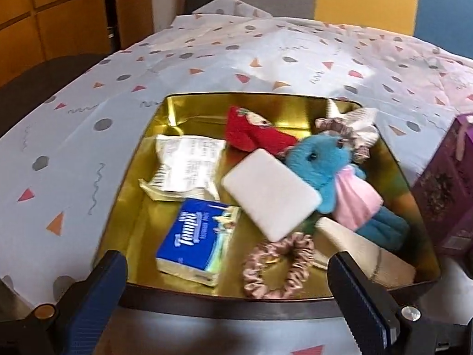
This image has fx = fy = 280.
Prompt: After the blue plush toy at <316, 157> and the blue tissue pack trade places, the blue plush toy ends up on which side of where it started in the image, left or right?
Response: Left.

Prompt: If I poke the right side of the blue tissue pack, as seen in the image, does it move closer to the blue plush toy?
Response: No.

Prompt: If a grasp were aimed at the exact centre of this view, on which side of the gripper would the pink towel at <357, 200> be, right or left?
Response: Right.

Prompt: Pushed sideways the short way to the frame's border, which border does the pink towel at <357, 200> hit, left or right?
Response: Right.

